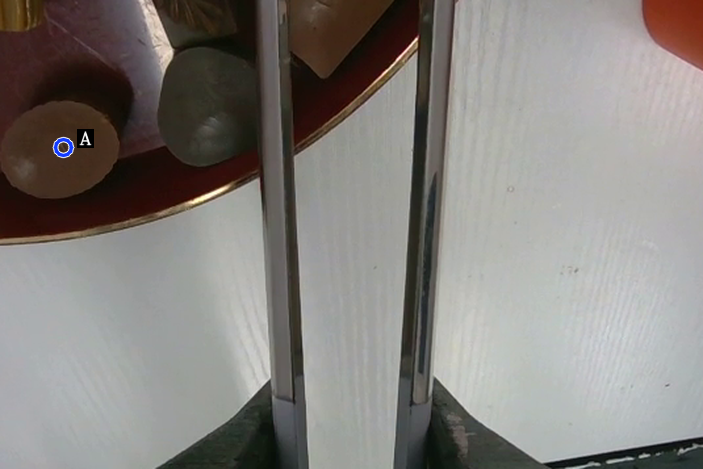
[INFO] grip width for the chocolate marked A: 3.1cm
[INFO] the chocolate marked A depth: 15.3cm
